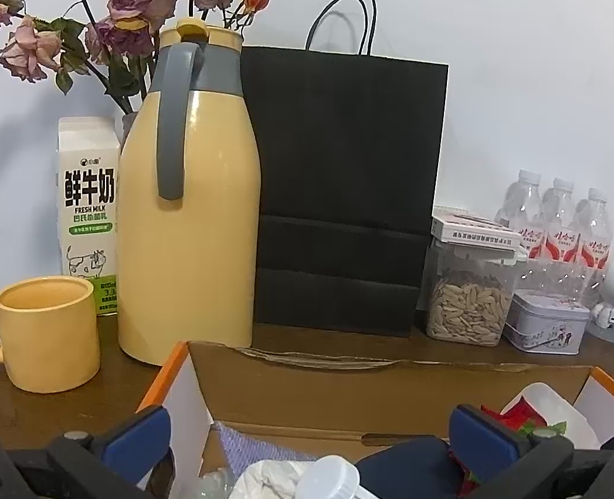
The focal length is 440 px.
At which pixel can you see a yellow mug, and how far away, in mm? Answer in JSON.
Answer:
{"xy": [47, 331], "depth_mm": 306}

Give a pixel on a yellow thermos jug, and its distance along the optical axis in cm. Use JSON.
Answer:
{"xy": [190, 231], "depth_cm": 36.3}

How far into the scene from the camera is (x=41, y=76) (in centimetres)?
40.0

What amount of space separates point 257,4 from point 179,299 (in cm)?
27.8

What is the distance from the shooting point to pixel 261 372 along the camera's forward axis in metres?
0.29

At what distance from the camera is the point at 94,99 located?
1.939 feet

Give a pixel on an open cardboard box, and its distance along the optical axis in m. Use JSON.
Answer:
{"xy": [372, 363], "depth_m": 0.295}

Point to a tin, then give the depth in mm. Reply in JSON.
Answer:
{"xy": [548, 322], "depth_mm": 495}

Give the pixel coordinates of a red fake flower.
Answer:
(519, 419)

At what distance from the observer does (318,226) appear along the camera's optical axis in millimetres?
507

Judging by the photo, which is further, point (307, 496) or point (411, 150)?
point (411, 150)

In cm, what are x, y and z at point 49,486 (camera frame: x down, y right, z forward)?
(5.1, -5.9, 7.5)

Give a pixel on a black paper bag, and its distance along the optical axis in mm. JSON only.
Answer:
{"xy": [349, 190], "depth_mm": 500}

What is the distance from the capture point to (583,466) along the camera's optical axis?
74mm

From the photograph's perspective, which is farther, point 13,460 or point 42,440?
point 42,440

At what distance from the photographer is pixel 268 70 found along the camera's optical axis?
1.598 ft

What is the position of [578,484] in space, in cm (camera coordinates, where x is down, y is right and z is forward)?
(5.0, 6.1, 7.3)

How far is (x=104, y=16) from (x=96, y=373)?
1.748 feet

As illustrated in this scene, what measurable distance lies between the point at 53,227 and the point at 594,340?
88.3 cm

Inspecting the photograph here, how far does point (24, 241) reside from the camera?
2.101ft

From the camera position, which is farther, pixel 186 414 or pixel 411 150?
pixel 411 150

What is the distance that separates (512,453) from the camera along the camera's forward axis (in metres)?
0.09

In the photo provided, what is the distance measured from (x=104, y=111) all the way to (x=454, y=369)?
59.1 centimetres
